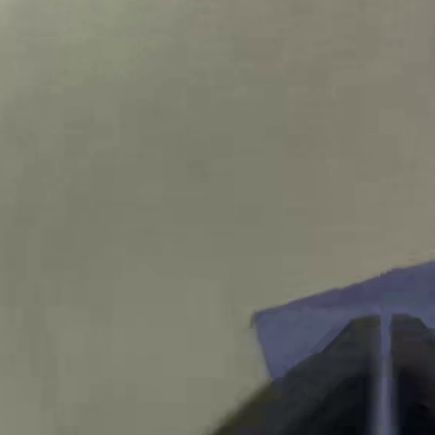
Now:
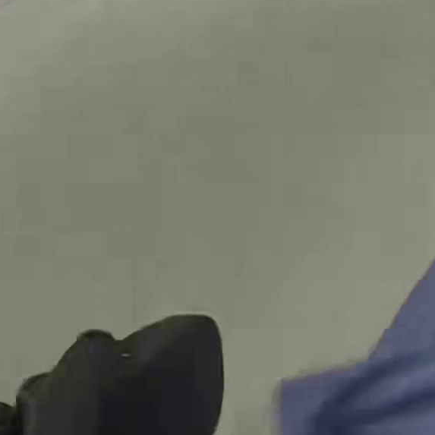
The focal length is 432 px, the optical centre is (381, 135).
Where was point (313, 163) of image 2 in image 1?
[265, 245]
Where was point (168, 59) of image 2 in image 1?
[84, 76]
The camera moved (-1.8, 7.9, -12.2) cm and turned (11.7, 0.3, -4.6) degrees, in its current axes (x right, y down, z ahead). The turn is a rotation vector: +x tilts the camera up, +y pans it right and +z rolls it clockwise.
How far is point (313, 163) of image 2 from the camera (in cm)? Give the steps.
Match in image 1: (265, 245)
Lens distortion: too large to triangulate
Depth by eye ≈ 33.5 cm
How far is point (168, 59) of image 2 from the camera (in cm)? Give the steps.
Match in image 1: (84, 76)
Lens distortion: too large to triangulate
Depth by eye ≈ 44.7 cm
